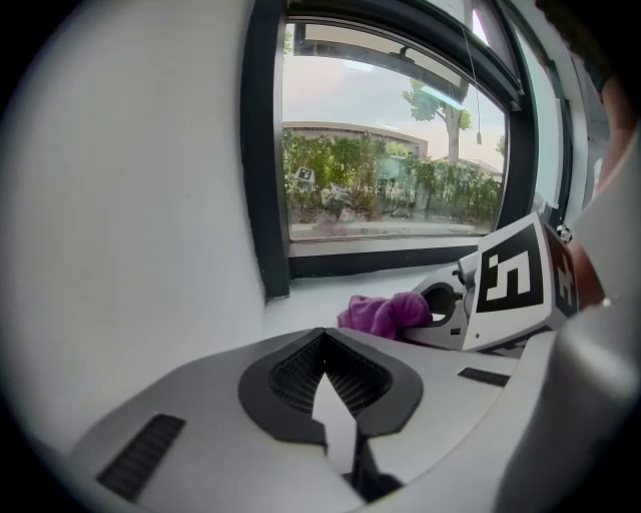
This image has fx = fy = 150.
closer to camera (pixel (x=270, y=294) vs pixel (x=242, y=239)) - Pixel (x=242, y=239)
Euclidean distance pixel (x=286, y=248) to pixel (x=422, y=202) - 0.391m
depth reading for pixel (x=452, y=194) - 0.376m
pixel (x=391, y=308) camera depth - 0.168m
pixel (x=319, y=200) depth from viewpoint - 0.344m
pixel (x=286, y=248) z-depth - 0.266m
